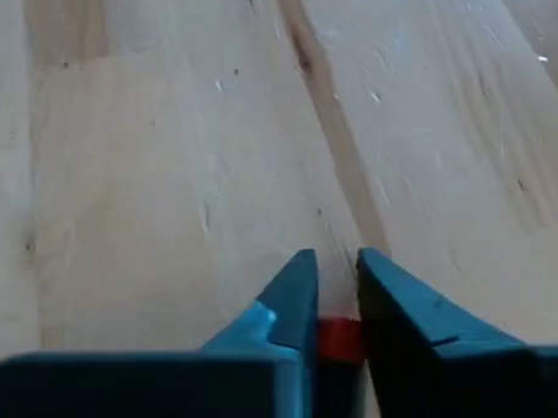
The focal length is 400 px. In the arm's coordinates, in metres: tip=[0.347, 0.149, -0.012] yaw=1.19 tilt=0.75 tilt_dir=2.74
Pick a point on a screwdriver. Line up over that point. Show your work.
Screwdriver: pixel (339, 339)
Spot straight below the gripper: (337, 267)
Error right in the image ≈ -0.001 m
Error up in the image ≈ -0.020 m
Image right, in the arm's axes = (cos(yaw), sin(yaw)) = (cos(1.19), sin(1.19)) = (0.372, 0.928)
Image up, in the arm's axes = (-sin(yaw), cos(yaw)) = (-0.928, 0.372)
Move = error right * image right + error up * image up = -0.001 * (0.372, 0.928) + (-0.020) * (-0.928, 0.372) = (0.018, -0.008) m
Target = tip + move = (0.347, 0.149) + (0.018, -0.008) = (0.365, 0.141) m
Distance to move = sqrt(0.018^2 + (-0.008)^2) = 0.01970 m
Lined up already (within 0.02 m)? 0.01970 < 0.02, so yes
